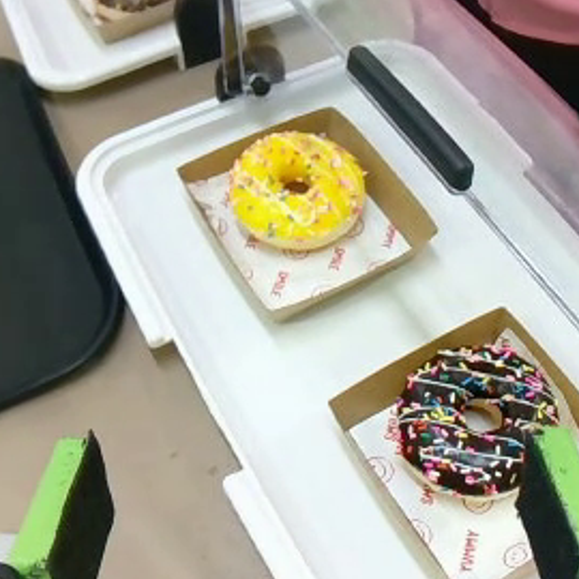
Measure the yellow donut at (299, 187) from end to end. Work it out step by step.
Physical size ~ 9.1 cm
Edge pixels: (232, 184), (365, 198)
Apparent size = sqrt((365 - 232)**2 + (198 - 184)**2) = 134 px
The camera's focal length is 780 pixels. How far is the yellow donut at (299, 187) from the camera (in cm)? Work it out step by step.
Depth = focal length * physical size / apparent size = 780 * 9.1 / 134 = 53.0 cm
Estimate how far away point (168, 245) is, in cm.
53.3
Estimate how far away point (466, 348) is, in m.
0.456
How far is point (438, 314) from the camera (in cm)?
50.7
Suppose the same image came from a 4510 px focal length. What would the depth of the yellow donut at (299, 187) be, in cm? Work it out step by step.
Depth = focal length * physical size / apparent size = 4510 * 9.1 / 134 = 306.3 cm
